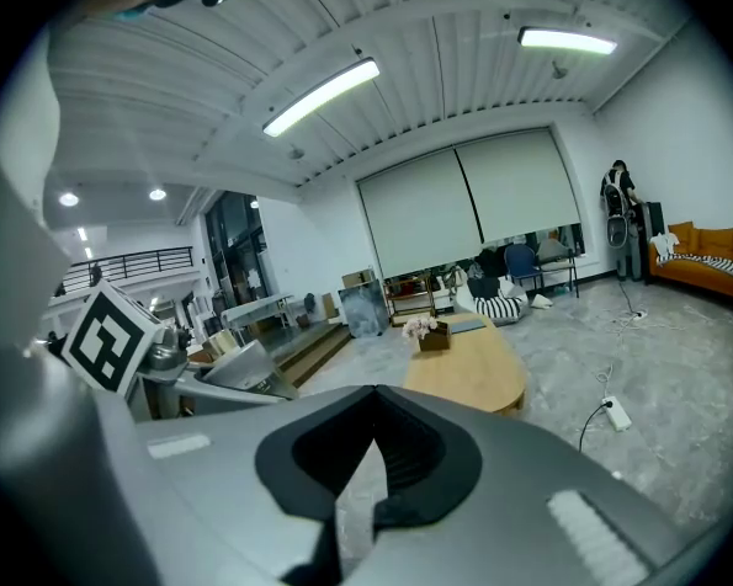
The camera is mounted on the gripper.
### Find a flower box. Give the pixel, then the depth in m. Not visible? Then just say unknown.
(435, 335), 0.91 m

